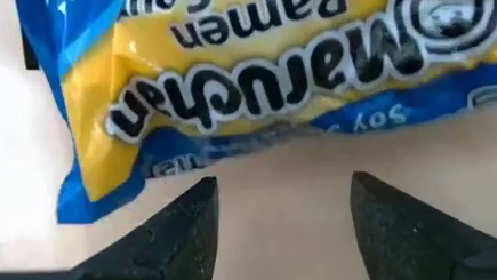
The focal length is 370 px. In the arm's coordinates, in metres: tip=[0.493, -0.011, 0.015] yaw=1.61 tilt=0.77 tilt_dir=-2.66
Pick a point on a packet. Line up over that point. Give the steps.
Packet: at (305, 37)
Spot straight below the gripper: (304, 205)
Offset right in the picture ≈ 0.017 m
Offset up in the picture ≈ 0.026 m
Picture right, in the arm's axes = (cos(yaw), sin(yaw)) = (cos(1.61), sin(1.61)) = (-0.039, 0.999)
Picture up, in the arm's axes = (-sin(yaw), cos(yaw)) = (-0.999, -0.039)
Move = offset right × picture right + offset up × picture up = 0.017 × (-0.039, 0.999) + 0.026 × (-0.999, -0.039) = (-0.027, 0.016) m
Target = tip + move = (0.493, -0.011) + (-0.027, 0.016) = (0.466, 0.005) m
Distance to move = √((-0.027)² + 0.016²) = 0.031 m
Lined up before moving (within 0.02 m)? 0.031 ≥ 0.02, so no
